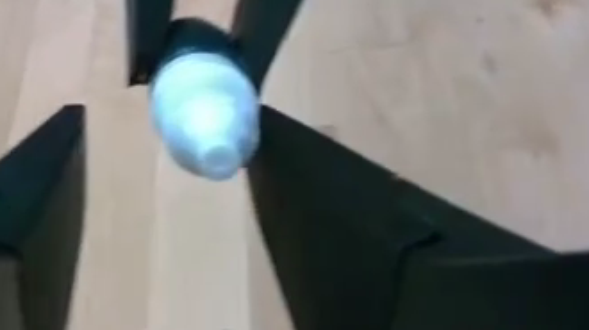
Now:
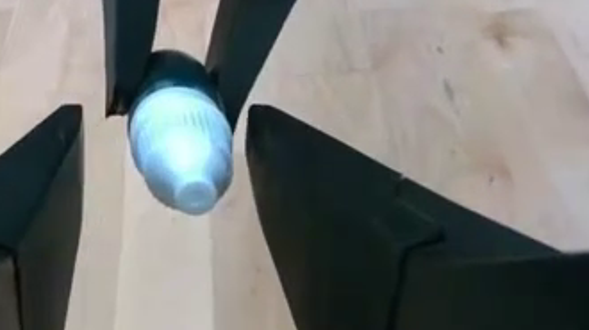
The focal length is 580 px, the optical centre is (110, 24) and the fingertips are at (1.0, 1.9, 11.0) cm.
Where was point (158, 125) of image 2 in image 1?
[180, 92]
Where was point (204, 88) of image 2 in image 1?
[227, 54]
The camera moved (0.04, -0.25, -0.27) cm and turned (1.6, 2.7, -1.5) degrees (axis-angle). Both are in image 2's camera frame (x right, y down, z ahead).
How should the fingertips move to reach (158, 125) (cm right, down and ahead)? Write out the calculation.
Same point in image 1: (180, 92)
Lens distortion: small, but the point shifts too little to triangulate reliably
Estimated depth ≈ 10.0 cm
Right of the camera = (x − centre x) × depth ÷ focal length = (158 − 110) × 10.0 ÷ 580 = 0.8 cm
Down from the camera = (y − centre y) × depth ÷ focal length = (125 − 24) × 10.0 ÷ 580 = 1.7 cm
From the fingertips = (right, down, depth) − fingertips = (0.8, 1.7, 10.0) − (1.0, 1.9, 11.0) = (-0.2, -0.2, -1.0) cm
Between the fingers? yes
